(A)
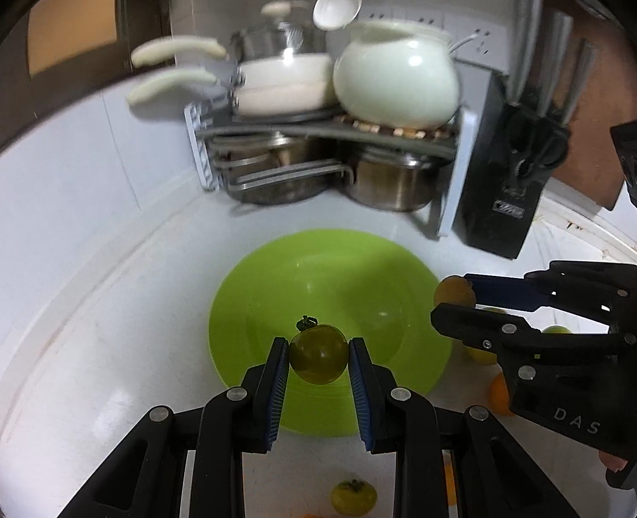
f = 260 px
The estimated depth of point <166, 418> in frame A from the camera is 5.9 centimetres.
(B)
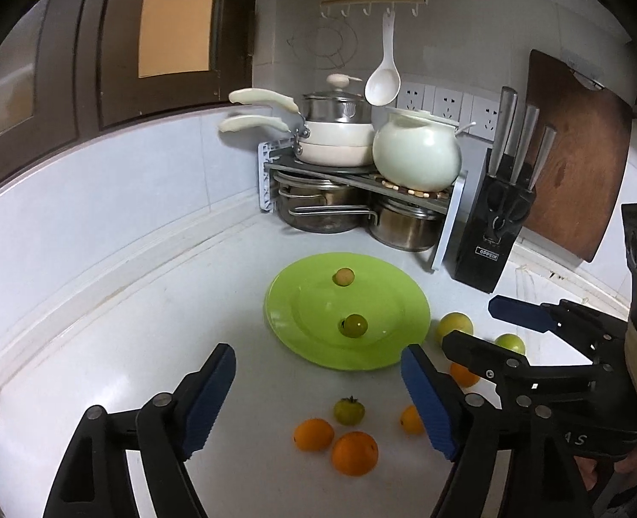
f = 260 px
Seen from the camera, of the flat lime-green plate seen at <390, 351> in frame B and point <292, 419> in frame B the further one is the flat lime-green plate seen at <390, 351> in frame B.
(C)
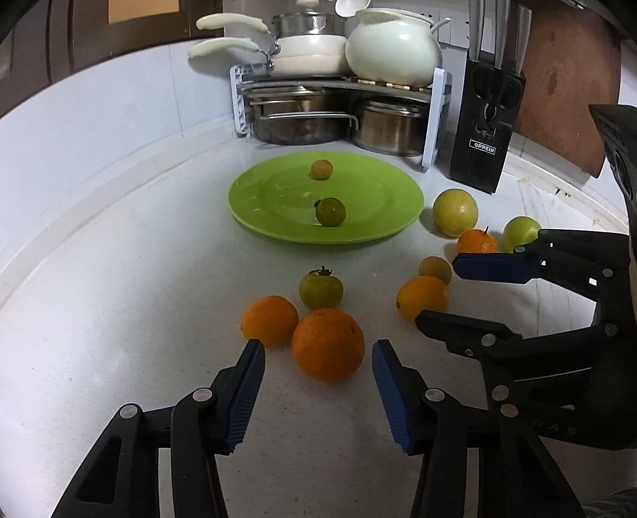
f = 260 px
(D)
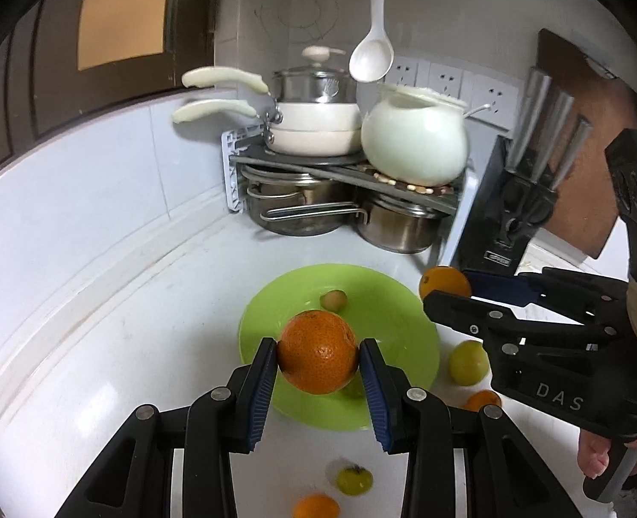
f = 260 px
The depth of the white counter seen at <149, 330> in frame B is 29.8 centimetres.
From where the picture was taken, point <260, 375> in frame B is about 26.4 centimetres away.
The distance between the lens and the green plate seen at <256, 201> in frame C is 27.9 centimetres.
